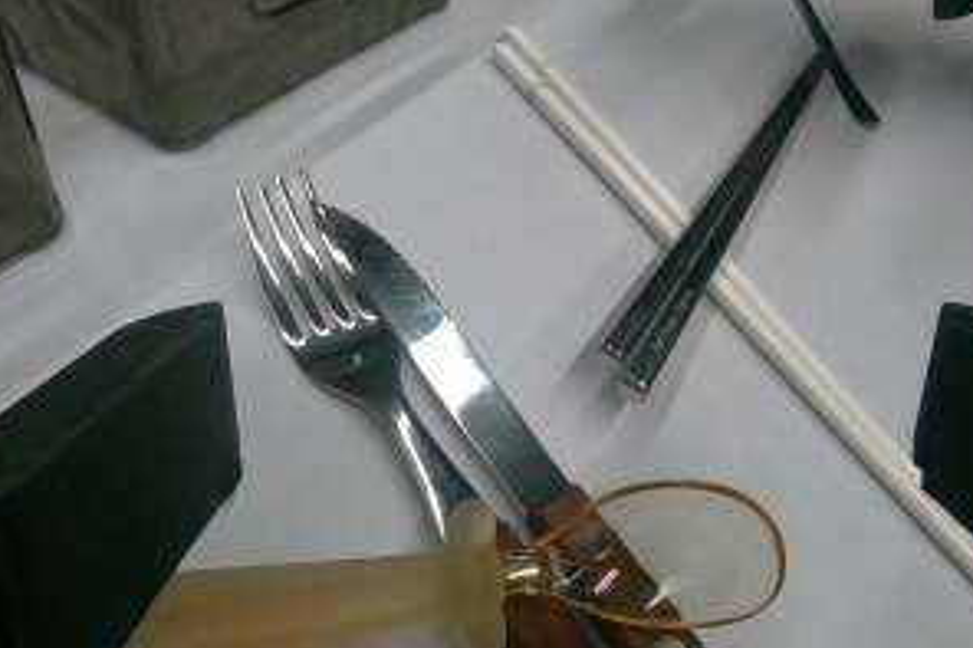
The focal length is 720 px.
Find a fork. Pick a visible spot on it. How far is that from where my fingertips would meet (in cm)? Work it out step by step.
Where the fingertips would meet: pixel (570, 327), depth: about 11.4 cm
Fork: pixel (343, 343), depth: about 17.2 cm
Ahead = object depth - fingertip depth = 17.2 - 11.4 = 5.8 cm
Right of the fingertips: about -5.0 cm
Down from the fingertips: about 0.8 cm
Total distance = sqrt(ahead^2 + right^2 + down^2) = sqrt(5.8^2 + (-5.0)^2 + 0.8^2) = 7.7 cm
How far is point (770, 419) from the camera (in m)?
0.183
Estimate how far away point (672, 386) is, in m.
0.185
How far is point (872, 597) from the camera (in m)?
0.154
